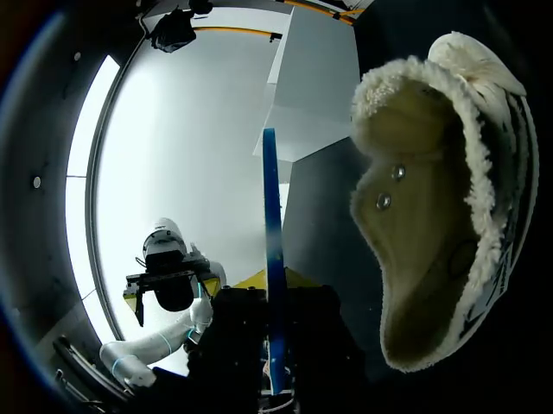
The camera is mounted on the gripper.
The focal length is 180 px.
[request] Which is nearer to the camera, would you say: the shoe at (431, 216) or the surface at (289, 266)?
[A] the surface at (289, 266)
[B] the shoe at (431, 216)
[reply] [B] the shoe at (431, 216)
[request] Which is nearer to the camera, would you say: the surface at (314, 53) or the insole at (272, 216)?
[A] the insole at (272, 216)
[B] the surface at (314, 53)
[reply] [A] the insole at (272, 216)
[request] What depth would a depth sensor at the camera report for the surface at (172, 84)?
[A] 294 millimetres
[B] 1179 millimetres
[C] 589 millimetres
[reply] [B] 1179 millimetres
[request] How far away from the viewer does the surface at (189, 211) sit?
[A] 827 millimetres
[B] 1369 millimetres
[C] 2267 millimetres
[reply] [B] 1369 millimetres
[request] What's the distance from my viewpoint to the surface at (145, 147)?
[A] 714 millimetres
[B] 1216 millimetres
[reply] [B] 1216 millimetres
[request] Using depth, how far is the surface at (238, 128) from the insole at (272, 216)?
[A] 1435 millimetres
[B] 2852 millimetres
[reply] [A] 1435 millimetres
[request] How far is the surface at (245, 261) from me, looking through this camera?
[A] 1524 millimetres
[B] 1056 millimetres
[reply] [A] 1524 millimetres
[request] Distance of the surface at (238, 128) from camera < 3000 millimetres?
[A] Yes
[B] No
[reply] [A] Yes
